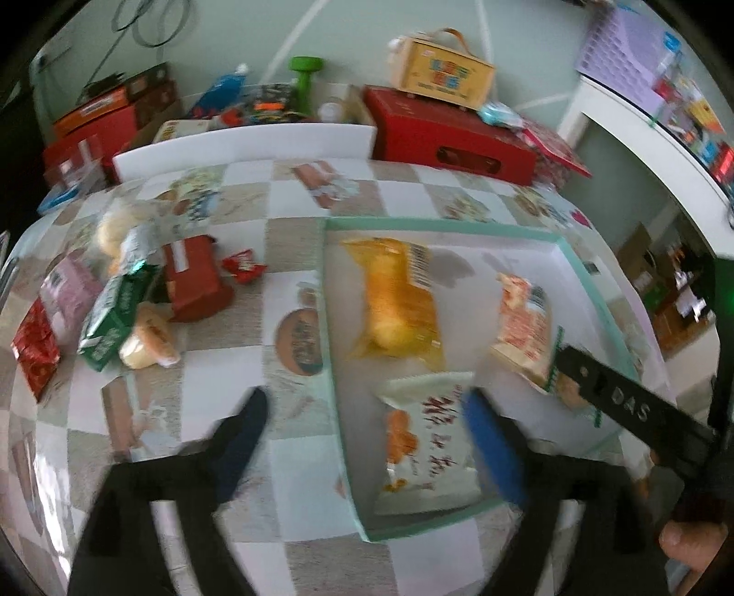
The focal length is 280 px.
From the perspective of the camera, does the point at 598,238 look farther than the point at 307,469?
Yes

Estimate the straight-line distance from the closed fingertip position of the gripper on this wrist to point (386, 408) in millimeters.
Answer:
55

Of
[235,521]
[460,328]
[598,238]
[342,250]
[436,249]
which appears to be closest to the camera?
[235,521]

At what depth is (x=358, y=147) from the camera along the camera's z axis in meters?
0.355

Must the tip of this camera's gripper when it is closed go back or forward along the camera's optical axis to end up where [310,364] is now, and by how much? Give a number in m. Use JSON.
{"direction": "forward", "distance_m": 0.058}

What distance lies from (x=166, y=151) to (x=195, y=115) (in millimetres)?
186

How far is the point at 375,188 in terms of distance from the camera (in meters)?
0.304

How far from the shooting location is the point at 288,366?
18.5cm

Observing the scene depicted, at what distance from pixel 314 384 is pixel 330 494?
0.074 m

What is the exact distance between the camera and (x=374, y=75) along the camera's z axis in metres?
0.475

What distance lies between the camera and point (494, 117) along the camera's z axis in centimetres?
45.3

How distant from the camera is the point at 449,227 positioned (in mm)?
255

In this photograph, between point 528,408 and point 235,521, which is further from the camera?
point 528,408

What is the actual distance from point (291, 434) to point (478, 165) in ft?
1.725

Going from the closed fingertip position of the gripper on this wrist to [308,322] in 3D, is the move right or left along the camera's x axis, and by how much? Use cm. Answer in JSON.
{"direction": "left", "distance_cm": 4.2}

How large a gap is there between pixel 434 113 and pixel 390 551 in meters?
0.608

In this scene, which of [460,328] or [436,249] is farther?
[436,249]

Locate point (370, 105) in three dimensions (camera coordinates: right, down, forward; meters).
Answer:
(0.011, -0.424, 0.452)

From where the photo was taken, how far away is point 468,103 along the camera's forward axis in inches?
18.38

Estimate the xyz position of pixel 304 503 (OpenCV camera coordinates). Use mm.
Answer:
(-36, 113, 139)

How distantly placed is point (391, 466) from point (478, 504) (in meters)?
0.065

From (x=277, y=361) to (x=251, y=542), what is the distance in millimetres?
125

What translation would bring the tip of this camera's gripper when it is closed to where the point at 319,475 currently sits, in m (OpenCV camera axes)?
(-0.028, 0.062, 0.020)

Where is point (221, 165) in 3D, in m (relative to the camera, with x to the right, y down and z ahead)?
(-0.187, -0.195, 0.294)

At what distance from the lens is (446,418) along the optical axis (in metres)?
0.158

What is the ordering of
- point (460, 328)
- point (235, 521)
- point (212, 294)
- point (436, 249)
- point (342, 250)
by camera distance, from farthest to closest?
point (436, 249) > point (342, 250) > point (460, 328) > point (212, 294) > point (235, 521)

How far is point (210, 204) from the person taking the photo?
0.835 feet
